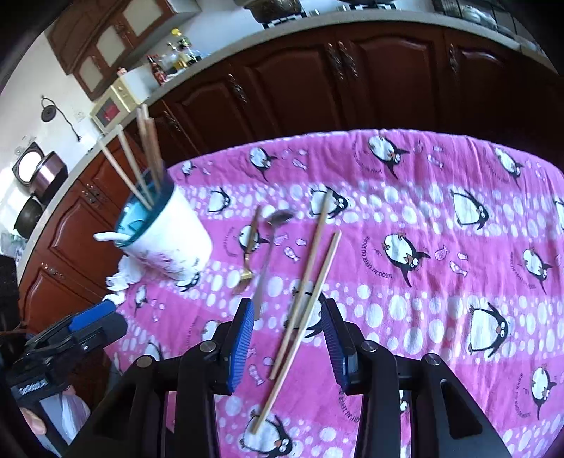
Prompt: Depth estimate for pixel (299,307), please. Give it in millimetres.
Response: Pixel (299,307) lies at roughly 216 mm from the camera.

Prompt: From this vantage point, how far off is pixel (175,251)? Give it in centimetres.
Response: From where the picture was taken, pixel (175,251) is about 25.2 cm away.

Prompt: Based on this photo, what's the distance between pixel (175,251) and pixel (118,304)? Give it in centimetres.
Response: Pixel (118,304) lies at a distance from pixel (175,251) of about 21.7 cm.

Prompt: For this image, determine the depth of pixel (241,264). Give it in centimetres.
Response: In this image, the depth of pixel (241,264) is roughly 27.6 cm.

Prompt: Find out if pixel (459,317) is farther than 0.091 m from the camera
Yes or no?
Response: Yes

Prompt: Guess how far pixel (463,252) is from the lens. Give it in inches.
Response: From where the picture was taken, pixel (463,252) is about 6.9 in away.

